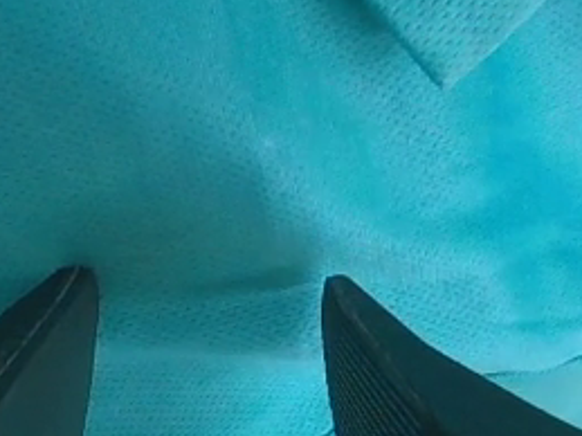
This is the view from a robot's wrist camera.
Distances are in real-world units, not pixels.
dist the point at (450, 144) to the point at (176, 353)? 6.2 cm
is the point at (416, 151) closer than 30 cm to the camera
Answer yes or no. yes
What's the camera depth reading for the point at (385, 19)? 12.4 cm
